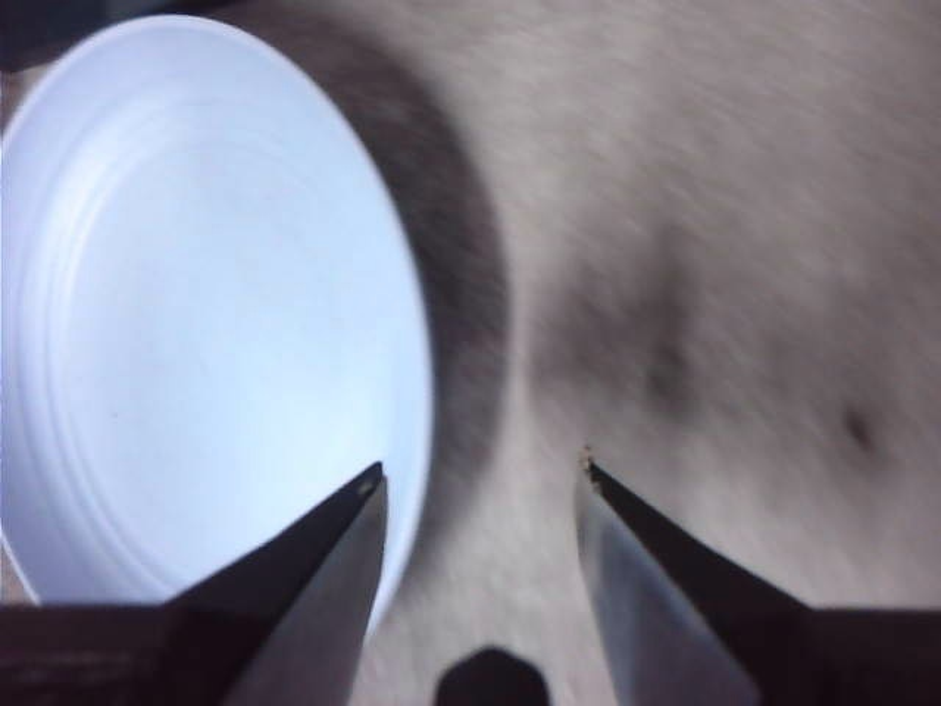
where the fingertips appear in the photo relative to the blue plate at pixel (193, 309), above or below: below
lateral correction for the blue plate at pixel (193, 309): left
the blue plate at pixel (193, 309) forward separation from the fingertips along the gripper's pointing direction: 10.1 cm
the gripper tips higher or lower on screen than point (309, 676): higher
